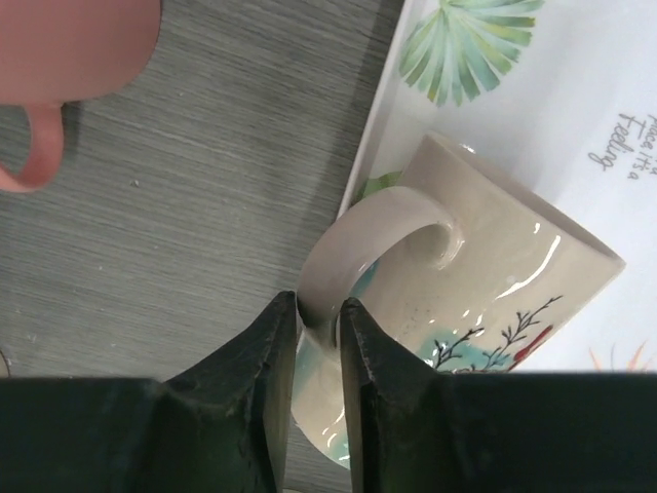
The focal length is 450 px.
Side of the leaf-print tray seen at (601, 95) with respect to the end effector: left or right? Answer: Right
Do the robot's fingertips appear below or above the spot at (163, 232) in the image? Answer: Below
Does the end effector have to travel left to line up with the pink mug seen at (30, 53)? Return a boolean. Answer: True
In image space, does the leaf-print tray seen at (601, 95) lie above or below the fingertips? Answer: Above
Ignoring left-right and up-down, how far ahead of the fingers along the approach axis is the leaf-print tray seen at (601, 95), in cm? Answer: 11.2 centimeters
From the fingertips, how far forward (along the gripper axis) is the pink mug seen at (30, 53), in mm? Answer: 44 millimeters
